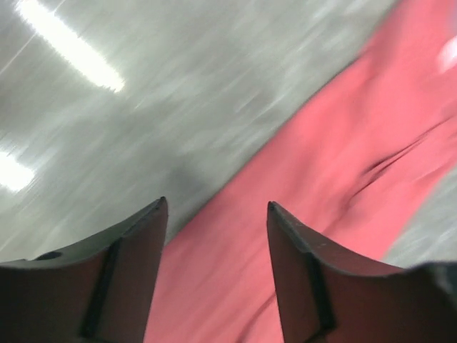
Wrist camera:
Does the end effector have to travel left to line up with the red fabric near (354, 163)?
no

